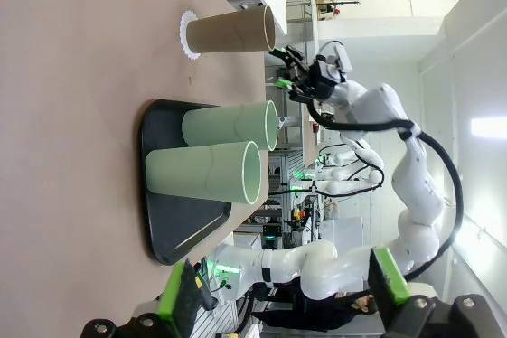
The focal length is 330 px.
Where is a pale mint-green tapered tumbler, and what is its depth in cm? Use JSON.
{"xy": [223, 171], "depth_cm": 40.7}
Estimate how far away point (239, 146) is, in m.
0.421
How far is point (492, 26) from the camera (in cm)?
277.9
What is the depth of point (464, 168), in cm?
361.9
